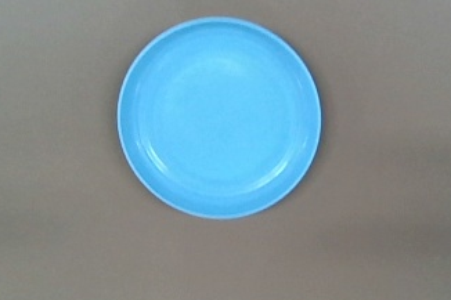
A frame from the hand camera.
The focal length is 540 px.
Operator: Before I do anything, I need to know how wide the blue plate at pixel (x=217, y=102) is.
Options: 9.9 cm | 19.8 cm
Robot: 19.8 cm
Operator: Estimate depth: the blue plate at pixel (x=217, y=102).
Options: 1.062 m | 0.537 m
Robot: 0.537 m
